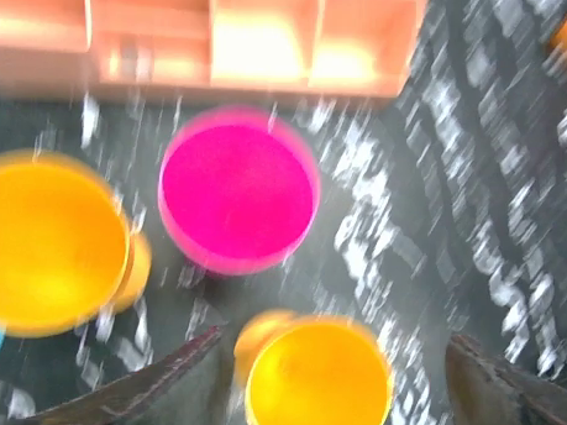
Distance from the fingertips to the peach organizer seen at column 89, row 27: twenty-nine centimetres.
